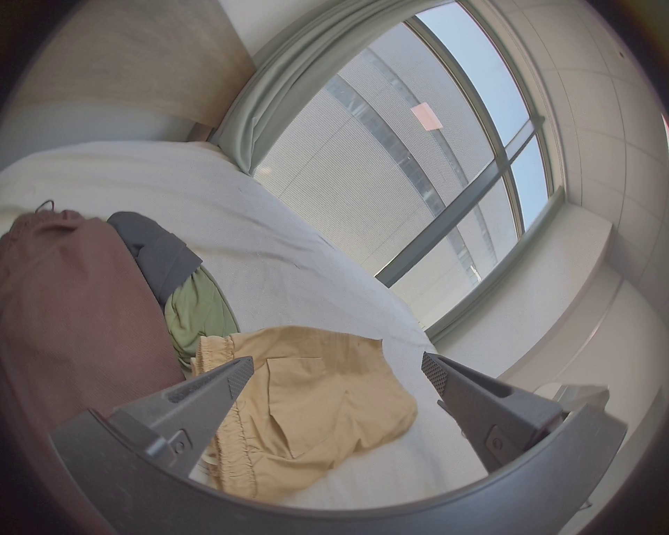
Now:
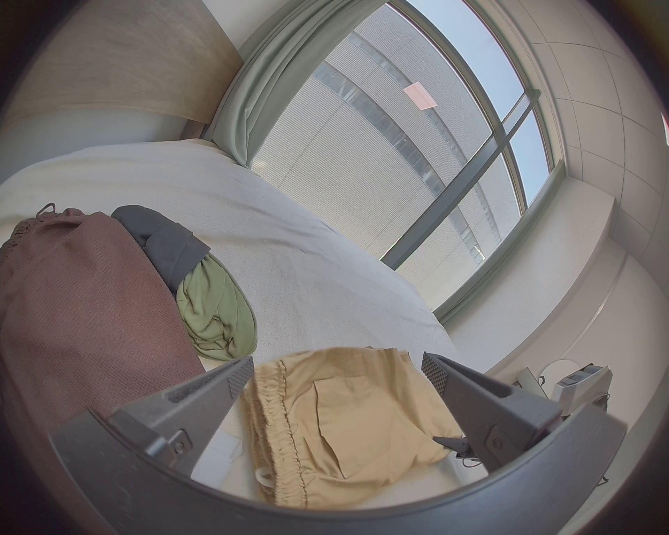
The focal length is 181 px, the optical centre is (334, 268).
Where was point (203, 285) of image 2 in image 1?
[191, 300]
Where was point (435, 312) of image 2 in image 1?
[426, 332]
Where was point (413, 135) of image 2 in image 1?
[416, 154]
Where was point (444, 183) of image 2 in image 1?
[444, 203]
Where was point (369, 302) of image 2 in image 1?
[359, 320]
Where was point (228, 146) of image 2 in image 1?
[233, 152]
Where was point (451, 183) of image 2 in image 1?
[451, 203]
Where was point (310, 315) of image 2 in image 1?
hidden
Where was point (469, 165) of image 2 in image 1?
[470, 187]
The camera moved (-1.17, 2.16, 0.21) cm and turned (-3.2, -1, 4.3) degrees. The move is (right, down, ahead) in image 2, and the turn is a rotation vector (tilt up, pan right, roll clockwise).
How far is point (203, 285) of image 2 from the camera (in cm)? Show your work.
In image 1: (191, 300)
Lens distortion: too large to triangulate
Depth by eye ~ 19.3 cm
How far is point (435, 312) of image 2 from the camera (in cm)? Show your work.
In image 1: (426, 332)
Lens distortion: too large to triangulate
Depth by eye ~ 185.7 cm
